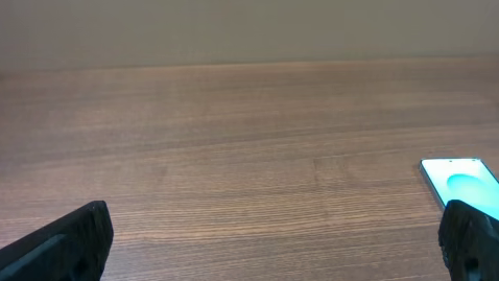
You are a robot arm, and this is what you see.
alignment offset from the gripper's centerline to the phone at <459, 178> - 19.2 cm right; 15.8 cm down
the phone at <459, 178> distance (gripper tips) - 32.7 cm
